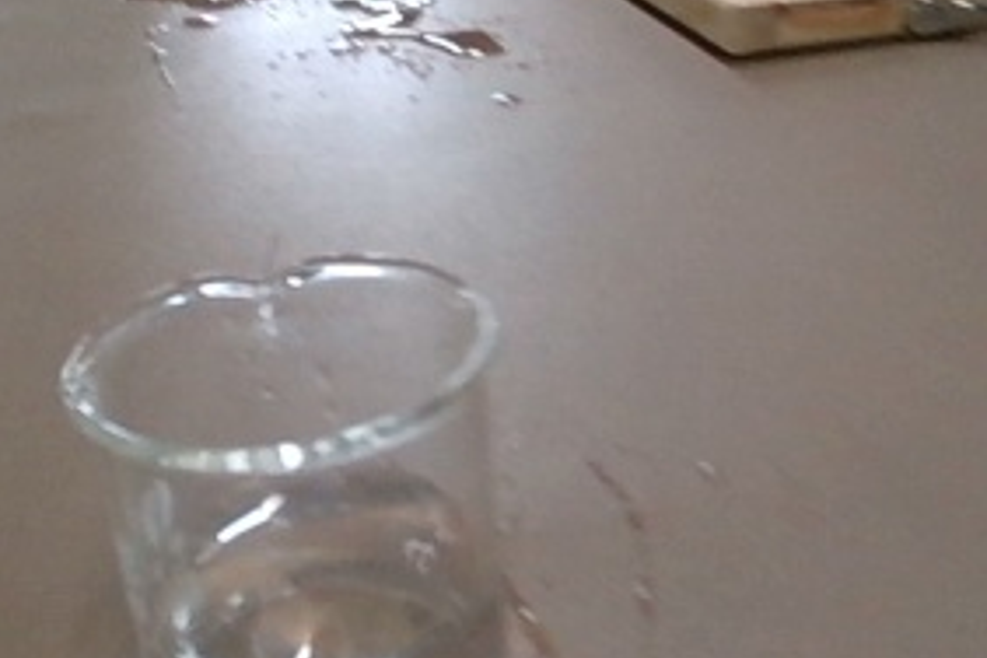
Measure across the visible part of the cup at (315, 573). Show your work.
True span ≈ 5.6 cm
Endpoints: (125, 582), (500, 565)
Apparent span = sqrt((500 - 125)^2 + (582 - 565)^2) = 375 px
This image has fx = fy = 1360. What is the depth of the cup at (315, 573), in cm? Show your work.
Distance from the camera = focal length * true span / apparent span = 1360 * 5.6 / 375 = 20.3 cm
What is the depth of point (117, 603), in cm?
20.5
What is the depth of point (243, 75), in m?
0.477
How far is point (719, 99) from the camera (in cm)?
40.7
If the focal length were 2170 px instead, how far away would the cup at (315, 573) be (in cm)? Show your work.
Distance from the camera = focal length * true span / apparent span = 2170 * 5.6 / 375 = 32.4 cm
